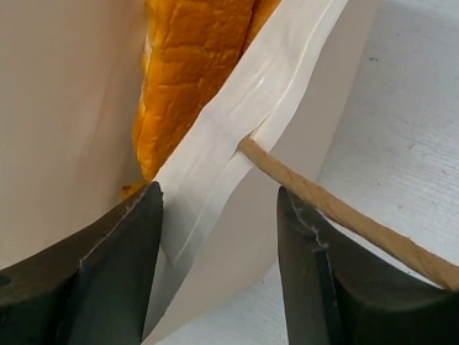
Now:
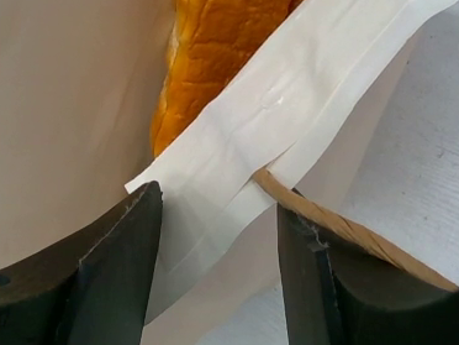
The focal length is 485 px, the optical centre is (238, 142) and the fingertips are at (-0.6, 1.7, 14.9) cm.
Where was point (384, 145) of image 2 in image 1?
[357, 139]
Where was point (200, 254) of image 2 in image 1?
[191, 246]
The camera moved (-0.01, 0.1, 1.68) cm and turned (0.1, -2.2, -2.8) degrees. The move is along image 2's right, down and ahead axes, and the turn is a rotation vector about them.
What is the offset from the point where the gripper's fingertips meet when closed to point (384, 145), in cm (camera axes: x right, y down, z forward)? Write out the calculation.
In image 1: (357, 139)
Lens distortion: small
Without the rotation = (357, 139) rotated by (-0.1, 2.2, 2.8) degrees = (377, 146)
Disparity in x = 377 − 384 = -7 px, too small to triangulate
Estimated depth ≈ 37.3 cm
Right of the camera = (x − centre x) × depth / focal length = (384 − 238) × 37.3 / 485 = 11.2 cm
Down from the camera = (y − centre y) × depth / focal length = (145 − 142) × 37.3 / 485 = 0.2 cm
From the fingertips = (right, down, depth) − fingertips = (11.2, 0.2, 37.3) − (-0.6, 1.7, 14.9) = (11.8, -1.5, 22.4) cm
Between the fingers? no
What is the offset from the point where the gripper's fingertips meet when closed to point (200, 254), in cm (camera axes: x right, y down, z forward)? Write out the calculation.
In image 1: (191, 246)
Lens distortion: small
Without the rotation = (191, 246) rotated by (-0.1, 2.2, 2.8) degrees = (205, 245)
Disparity in y = 245 − 254 = -9 px, too small to triangulate
Estimated depth ≈ 14.0 cm
Right of the camera = (x − centre x) × depth / focal length = (200 − 238) × 14.0 / 485 = -1.1 cm
Down from the camera = (y − centre y) × depth / focal length = (254 − 142) × 14.0 / 485 = 3.2 cm
From the fingertips = (right, down, depth) − fingertips = (-1.1, 3.2, 14.0) − (-0.6, 1.7, 14.9) = (-0.5, 1.5, -0.9) cm
Between the fingers? yes
